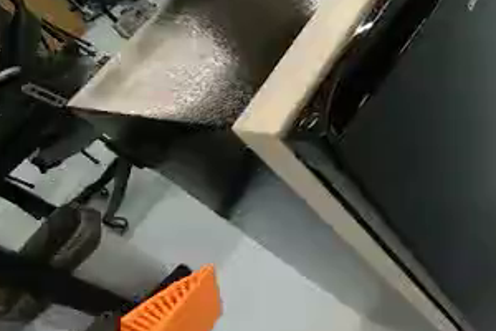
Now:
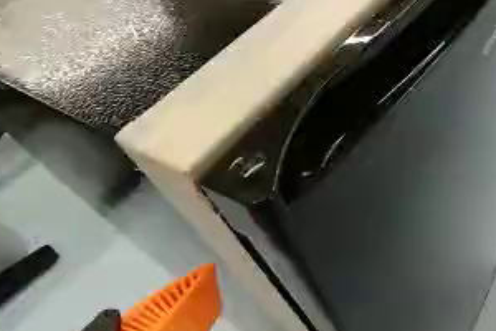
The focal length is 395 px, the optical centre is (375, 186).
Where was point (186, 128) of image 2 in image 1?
[271, 110]
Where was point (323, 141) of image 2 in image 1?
[354, 96]
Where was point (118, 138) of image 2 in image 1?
[233, 128]
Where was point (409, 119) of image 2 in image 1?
[414, 72]
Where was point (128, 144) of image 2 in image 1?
[240, 129]
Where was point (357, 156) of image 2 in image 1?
[379, 102]
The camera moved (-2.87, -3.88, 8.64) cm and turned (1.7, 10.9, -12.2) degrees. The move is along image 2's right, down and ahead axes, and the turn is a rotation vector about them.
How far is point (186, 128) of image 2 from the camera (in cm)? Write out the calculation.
Same point in image 1: (271, 110)
Lens distortion: small
Without the rotation = (271, 110) rotated by (-1.7, -10.9, 12.2) degrees = (206, 88)
Disparity in y = 88 - 128 = -40 px
Pixels from centre = 88 - 186 = -98 px
Depth = (focal length * move down - pixels from centre * move ahead) / disparity = (395 * (-3.88) - (-98) * 8.64) / (-40) = (-1532.6 - (-846.72)) / (-40) = -685.88 / (-40) = 17.1 cm
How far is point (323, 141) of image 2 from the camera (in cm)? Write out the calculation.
Same point in image 1: (354, 96)
Lens distortion: small
Without the rotation = (354, 96) rotated by (-1.7, -10.9, 12.2) degrees = (297, 96)
Disparity in y = 96 - 141 = -45 px
Pixels from centre = 96 - 186 = -90 px
Depth = (focal length * move down - pixels from centre * move ahead) / disparity = (395 * (-3.88) - (-90) * 8.64) / (-45) = (-1532.6 - (-777.6)) / (-45) = -755 / (-45) = 16.8 cm
